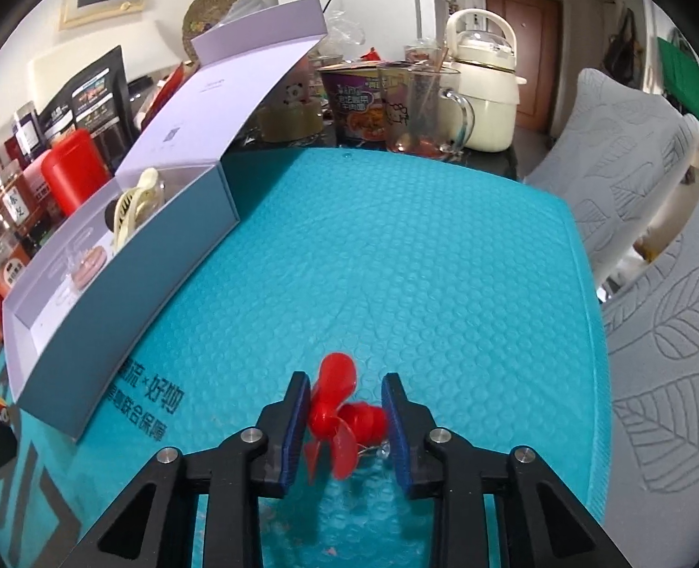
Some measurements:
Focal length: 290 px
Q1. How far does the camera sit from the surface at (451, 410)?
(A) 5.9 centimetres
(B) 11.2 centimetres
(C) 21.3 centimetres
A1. B

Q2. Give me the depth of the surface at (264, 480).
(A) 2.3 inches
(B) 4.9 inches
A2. A

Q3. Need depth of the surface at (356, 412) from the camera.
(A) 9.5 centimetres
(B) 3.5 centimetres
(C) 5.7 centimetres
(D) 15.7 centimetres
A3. A

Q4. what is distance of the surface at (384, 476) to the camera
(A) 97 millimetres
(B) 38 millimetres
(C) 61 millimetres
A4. A

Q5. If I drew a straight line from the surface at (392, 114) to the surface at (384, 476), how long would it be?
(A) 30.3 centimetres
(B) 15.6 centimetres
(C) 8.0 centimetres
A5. A

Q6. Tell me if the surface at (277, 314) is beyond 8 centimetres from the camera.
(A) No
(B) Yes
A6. B

